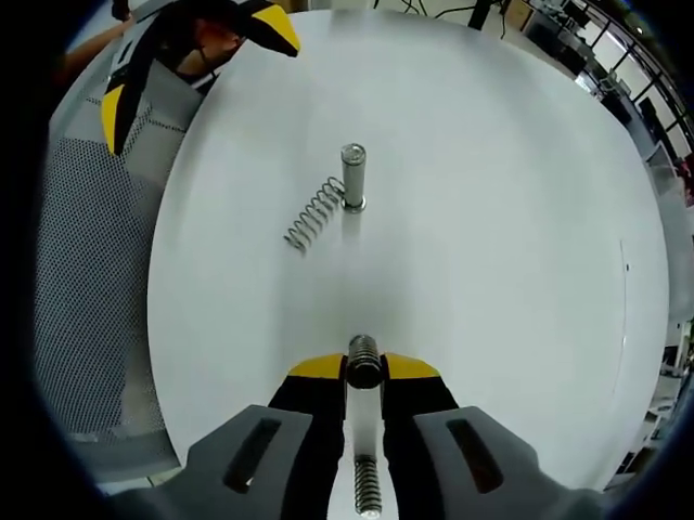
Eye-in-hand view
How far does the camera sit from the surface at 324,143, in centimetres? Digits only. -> 16.1
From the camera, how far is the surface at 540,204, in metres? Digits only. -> 0.156
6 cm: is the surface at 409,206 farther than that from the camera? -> yes
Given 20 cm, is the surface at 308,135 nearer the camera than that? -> yes
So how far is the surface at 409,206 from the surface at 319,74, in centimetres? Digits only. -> 17.6
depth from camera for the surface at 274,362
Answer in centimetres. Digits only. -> 13.0
